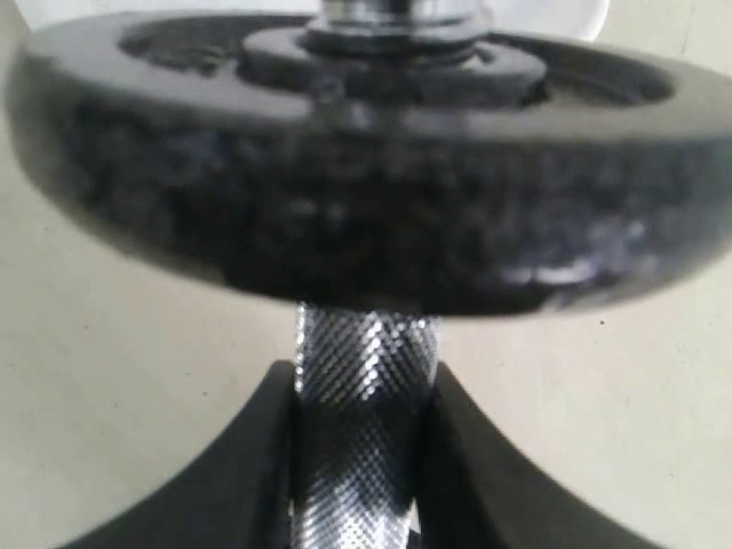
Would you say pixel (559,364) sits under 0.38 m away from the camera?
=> Yes
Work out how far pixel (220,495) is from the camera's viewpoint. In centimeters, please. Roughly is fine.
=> 7
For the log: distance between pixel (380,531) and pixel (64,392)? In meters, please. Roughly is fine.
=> 0.12
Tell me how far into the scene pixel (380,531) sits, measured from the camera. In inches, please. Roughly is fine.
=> 4
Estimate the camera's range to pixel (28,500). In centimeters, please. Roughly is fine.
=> 17
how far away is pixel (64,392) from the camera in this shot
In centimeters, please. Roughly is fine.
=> 17
